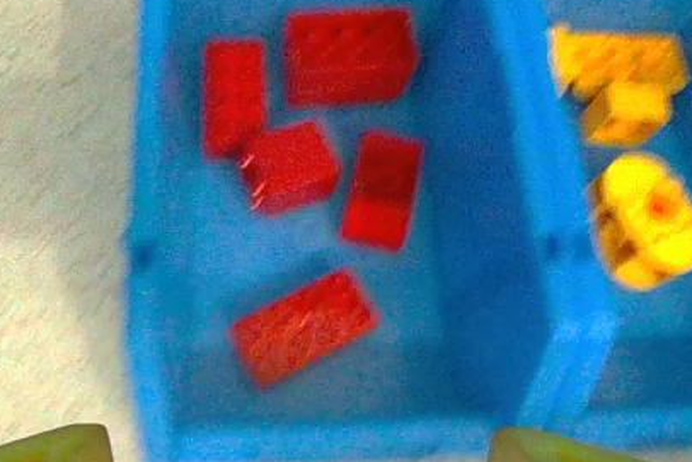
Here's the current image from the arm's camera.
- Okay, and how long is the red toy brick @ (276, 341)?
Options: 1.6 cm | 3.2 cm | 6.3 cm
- 6.3 cm
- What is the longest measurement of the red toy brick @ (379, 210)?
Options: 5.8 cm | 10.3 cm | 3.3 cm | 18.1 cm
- 5.8 cm
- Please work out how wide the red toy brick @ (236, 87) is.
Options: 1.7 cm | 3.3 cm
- 3.3 cm
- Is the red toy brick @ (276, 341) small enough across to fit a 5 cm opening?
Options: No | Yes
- Yes
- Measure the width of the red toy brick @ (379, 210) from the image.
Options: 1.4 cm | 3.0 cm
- 3.0 cm
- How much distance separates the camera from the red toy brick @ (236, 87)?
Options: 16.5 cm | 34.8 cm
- 34.8 cm
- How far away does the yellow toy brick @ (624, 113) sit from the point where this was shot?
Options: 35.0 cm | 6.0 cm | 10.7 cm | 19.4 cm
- 35.0 cm
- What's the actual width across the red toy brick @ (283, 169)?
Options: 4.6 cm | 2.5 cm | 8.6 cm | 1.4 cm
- 4.6 cm
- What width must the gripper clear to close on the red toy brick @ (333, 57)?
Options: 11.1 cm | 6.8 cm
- 6.8 cm
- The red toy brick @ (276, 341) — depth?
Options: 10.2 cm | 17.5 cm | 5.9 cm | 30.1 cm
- 30.1 cm
